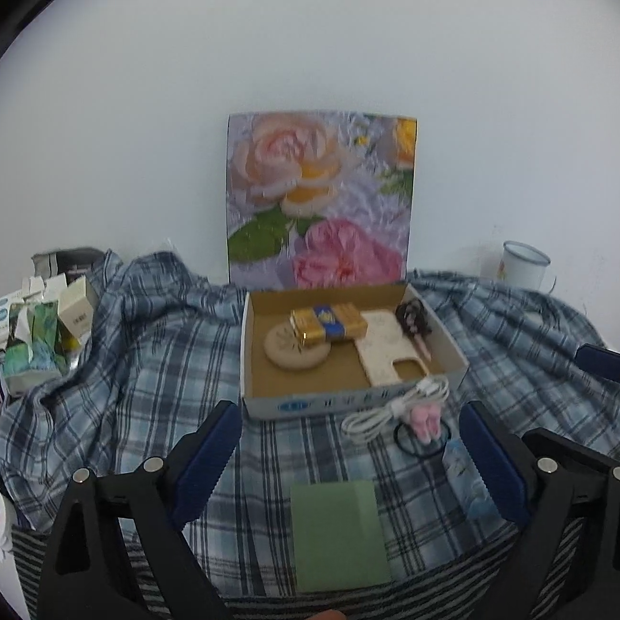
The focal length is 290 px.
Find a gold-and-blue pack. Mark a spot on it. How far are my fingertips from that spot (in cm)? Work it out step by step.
Where the fingertips would meet: pixel (351, 397), depth ≈ 13.1 cm
Gold-and-blue pack: pixel (328, 322), depth ≈ 34.9 cm
Ahead = object depth − fingertip depth = 34.9 − 13.1 = 21.8 cm
Right of the fingertips ≈ -2.7 cm
Down from the fingertips ≈ -3.3 cm
Total distance = √(ahead² + right² + down²) = √(21.8² + (-2.7)² + (-3.3)²) = 22.2 cm
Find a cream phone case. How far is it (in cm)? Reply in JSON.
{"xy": [385, 351], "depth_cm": 35.1}
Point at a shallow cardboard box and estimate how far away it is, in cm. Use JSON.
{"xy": [257, 405], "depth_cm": 25.0}
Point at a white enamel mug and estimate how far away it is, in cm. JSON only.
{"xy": [524, 267], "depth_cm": 46.5}
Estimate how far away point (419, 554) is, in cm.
17.0
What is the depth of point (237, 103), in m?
0.335
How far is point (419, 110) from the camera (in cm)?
39.2
